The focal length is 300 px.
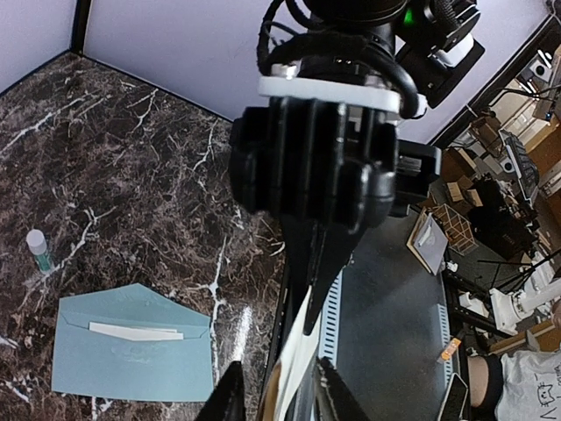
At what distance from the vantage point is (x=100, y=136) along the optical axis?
50.8 centimetres

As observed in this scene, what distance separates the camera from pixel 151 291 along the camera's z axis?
400 mm

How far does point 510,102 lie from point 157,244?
511.7 centimetres

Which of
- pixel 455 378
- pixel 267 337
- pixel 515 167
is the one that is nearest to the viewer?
pixel 267 337

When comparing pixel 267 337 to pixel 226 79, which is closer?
pixel 267 337

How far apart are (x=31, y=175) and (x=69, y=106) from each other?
0.652 ft

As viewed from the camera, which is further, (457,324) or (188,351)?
(457,324)

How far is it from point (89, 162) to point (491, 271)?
371.2 cm

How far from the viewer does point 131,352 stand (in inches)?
13.31

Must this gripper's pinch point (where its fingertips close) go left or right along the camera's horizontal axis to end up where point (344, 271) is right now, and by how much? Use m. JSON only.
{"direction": "right", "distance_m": 0.145}

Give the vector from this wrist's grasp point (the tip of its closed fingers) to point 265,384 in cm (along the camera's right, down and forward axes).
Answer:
(-1.4, 20.1, 30.3)

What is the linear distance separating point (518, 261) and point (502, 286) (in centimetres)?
76.7

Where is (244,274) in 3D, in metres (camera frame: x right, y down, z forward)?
(-0.048, 0.105, 0.493)

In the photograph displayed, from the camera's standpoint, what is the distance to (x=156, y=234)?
45.9 cm

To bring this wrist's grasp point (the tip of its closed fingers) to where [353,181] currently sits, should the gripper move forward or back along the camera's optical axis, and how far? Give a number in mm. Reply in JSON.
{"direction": "back", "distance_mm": 40}

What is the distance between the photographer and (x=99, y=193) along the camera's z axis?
17.58 inches

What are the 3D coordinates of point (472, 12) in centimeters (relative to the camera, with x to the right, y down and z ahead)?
(13.9, -13.8, 14.5)

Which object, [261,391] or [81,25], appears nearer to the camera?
[261,391]

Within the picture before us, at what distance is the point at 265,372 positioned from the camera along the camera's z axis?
1.344ft

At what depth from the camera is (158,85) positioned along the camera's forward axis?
2.441 ft

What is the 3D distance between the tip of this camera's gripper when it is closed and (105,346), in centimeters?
34.3

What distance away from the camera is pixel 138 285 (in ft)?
1.239

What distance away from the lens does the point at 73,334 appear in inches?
12.21

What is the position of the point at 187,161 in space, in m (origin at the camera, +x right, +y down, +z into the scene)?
(-0.171, -0.099, 0.577)

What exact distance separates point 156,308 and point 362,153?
0.408 m

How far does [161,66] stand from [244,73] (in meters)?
0.232

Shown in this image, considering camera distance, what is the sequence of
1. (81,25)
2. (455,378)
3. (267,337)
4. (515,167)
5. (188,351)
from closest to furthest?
(188,351) < (267,337) < (515,167) < (455,378) < (81,25)
